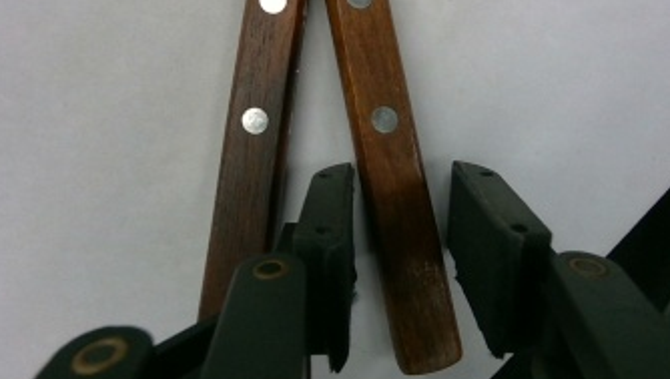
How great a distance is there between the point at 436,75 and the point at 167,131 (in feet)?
0.222

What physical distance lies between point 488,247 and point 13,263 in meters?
0.115

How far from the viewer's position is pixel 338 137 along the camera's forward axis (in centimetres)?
10.8

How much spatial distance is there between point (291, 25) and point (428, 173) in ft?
0.157

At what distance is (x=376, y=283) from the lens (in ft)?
0.368

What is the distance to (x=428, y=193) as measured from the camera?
0.327ft

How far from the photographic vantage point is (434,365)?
0.104 meters

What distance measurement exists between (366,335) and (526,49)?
83mm

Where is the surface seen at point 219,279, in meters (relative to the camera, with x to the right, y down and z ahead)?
(-0.024, 0.019, 0.094)

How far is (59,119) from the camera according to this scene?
0.111 meters

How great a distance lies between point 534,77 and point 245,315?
8.7cm

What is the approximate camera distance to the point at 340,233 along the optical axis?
0.071 meters

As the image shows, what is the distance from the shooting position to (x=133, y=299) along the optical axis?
0.116 metres

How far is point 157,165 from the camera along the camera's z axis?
0.111 m

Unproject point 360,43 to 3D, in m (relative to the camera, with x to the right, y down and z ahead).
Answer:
(0.006, -0.032, 0.094)

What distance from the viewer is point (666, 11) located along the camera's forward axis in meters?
0.099

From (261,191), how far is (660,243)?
0.343ft

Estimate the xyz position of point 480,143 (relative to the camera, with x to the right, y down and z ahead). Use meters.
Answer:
(0.036, -0.012, 0.106)
